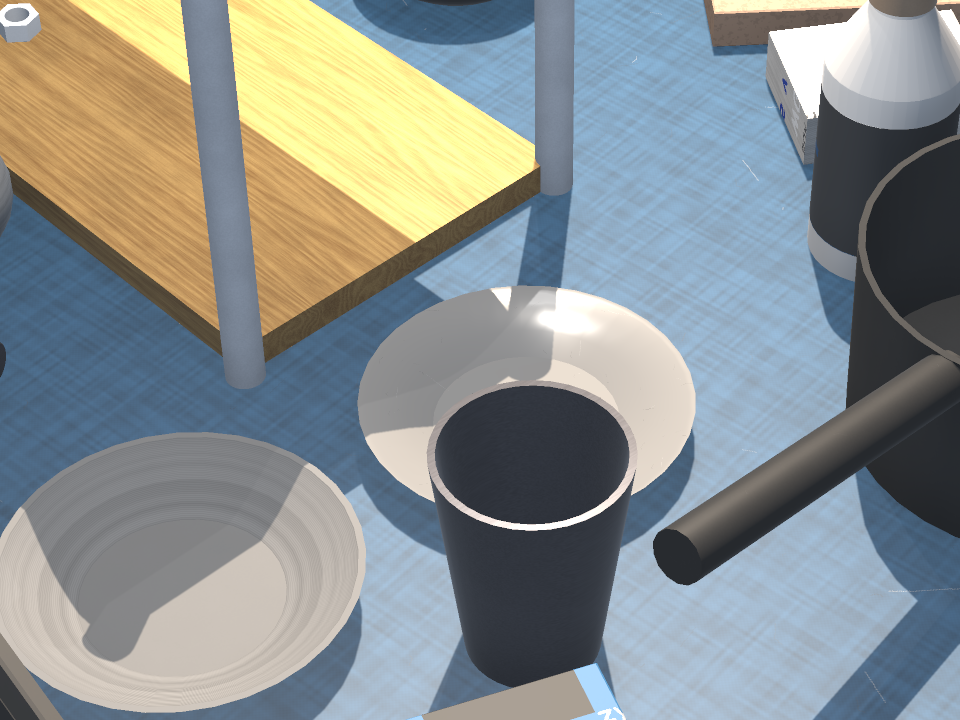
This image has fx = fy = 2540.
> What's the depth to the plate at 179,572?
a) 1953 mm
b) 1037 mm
b
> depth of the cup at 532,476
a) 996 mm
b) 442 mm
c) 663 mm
a
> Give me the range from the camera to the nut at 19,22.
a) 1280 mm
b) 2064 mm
a
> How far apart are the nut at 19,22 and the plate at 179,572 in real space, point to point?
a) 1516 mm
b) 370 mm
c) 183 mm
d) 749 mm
b
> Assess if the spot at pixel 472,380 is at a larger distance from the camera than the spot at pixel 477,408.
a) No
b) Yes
b
